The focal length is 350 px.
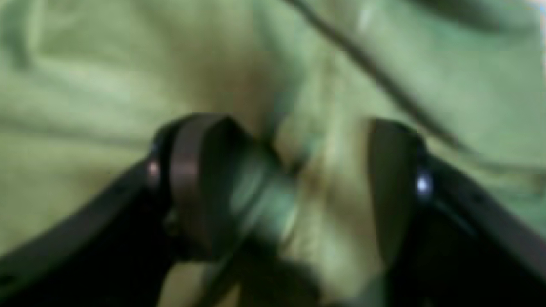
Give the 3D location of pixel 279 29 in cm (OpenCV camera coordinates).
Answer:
(0.3, -4.2, 12.1)

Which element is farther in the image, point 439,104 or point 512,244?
point 439,104

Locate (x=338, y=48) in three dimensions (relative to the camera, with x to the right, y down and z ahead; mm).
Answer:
(22, -35, 116)

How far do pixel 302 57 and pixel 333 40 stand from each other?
0.012 meters

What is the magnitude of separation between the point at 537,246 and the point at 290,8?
99 millimetres

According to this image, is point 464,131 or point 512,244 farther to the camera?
point 464,131

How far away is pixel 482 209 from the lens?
0.229ft

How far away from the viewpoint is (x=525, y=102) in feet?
0.353

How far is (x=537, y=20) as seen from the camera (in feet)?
0.387

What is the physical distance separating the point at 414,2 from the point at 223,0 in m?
0.066

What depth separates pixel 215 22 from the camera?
0.128m

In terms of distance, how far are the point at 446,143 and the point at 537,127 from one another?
3.2cm

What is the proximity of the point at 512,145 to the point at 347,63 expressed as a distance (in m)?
0.058

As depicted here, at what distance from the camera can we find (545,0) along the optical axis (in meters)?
0.118

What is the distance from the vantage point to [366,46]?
11.3 centimetres

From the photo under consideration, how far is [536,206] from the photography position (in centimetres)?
10.7

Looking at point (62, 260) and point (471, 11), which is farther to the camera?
point (471, 11)

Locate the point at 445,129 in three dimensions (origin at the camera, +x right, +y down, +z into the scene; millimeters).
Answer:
(55, -7, 108)

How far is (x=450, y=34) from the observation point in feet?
0.363

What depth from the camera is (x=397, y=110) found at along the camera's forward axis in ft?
0.364

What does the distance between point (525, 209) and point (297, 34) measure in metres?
0.093
